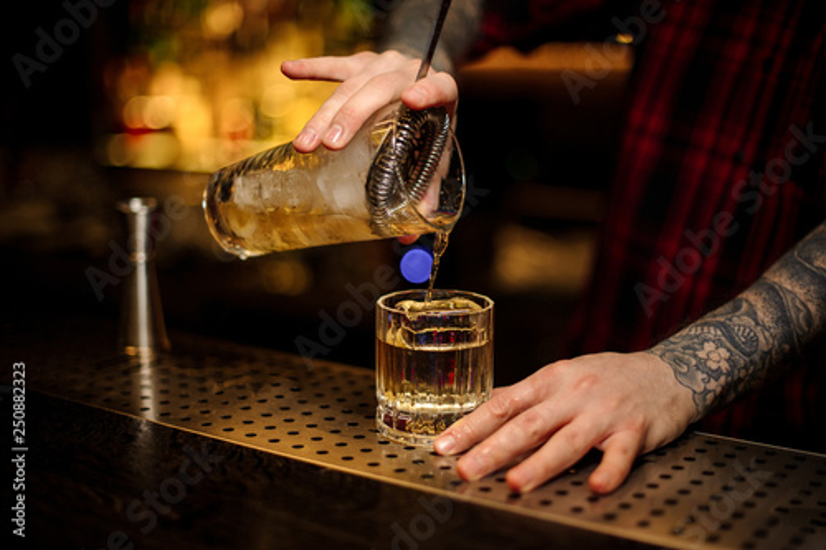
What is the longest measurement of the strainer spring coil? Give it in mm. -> 90 millimeters.
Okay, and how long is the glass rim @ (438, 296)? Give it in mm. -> 80 millimeters.
